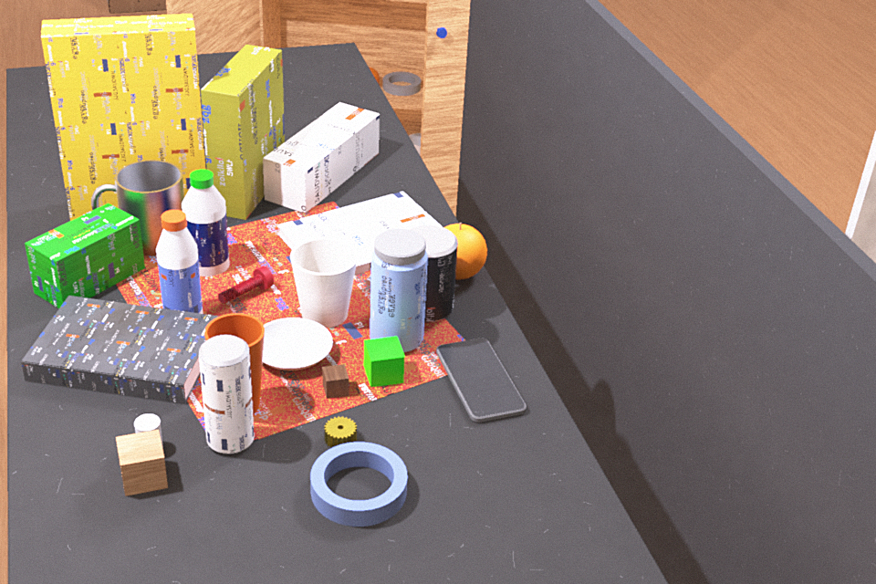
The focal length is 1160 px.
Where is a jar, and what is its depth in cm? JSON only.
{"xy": [399, 286], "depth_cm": 139.7}
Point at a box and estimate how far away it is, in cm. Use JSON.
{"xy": [243, 125], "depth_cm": 162.1}
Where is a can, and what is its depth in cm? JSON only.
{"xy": [226, 393], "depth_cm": 124.6}
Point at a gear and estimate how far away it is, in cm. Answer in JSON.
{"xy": [339, 432], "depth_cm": 131.5}
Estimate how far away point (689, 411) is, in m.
1.604
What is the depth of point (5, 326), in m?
2.824
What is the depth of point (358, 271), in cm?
160.0
